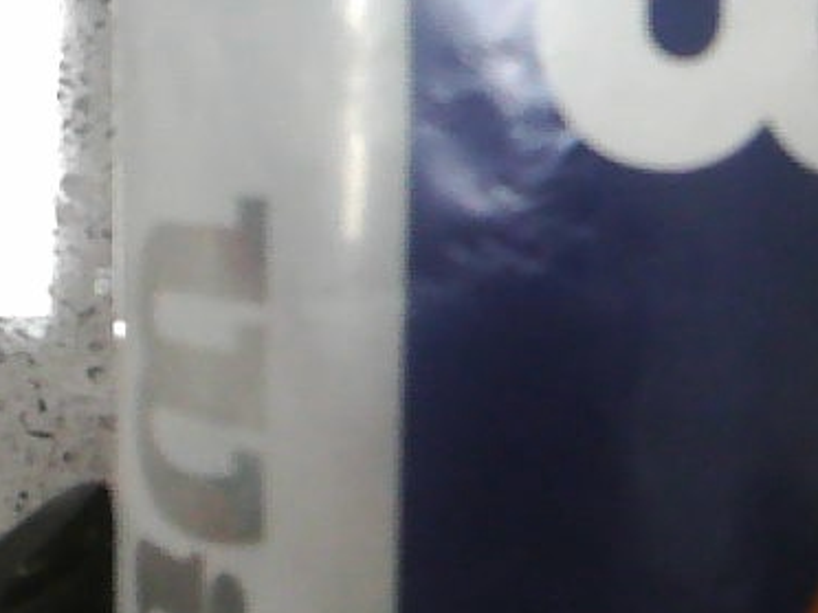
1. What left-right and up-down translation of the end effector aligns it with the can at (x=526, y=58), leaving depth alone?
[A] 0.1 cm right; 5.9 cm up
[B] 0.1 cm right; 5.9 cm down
[A] 0.1 cm right; 5.9 cm up
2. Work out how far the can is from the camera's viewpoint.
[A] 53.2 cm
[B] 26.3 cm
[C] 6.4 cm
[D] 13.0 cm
[C] 6.4 cm
